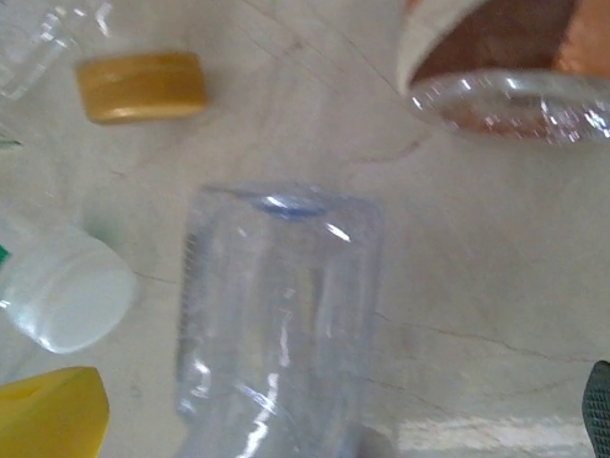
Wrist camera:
If objects in the photo were listed from top to bottom, which of the loose yellow cap at [140, 85] or the white-capped bottle at [54, 285] would come earlier?
A) the white-capped bottle
B) the loose yellow cap

B

Which side, right or left, should the arm veer to avoid clipping the white-capped bottle at [54, 285]?
A) left
B) right

B

After a horizontal flip of this frame, like a selfie preview, where would the white-capped bottle at [54, 285] appear: right or left?
A) right
B) left

A

